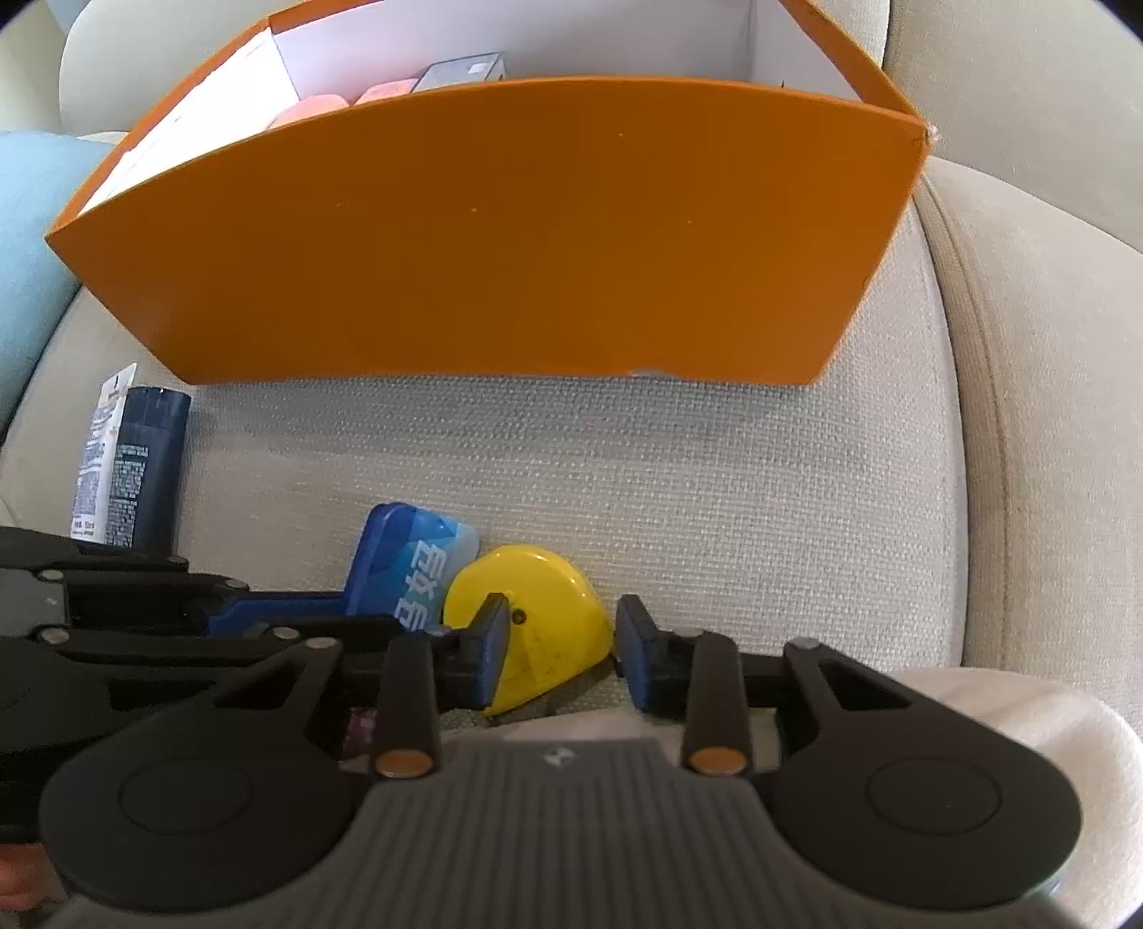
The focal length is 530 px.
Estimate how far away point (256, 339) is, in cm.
16.1
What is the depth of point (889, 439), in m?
0.167
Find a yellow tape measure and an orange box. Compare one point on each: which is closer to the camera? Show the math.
Yellow tape measure: at (561, 630), depth ~ 12.5 cm
Orange box: at (680, 189), depth ~ 10.0 cm
Depths: 10.0 < 12.5
Closer: orange box
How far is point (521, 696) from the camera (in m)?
0.125
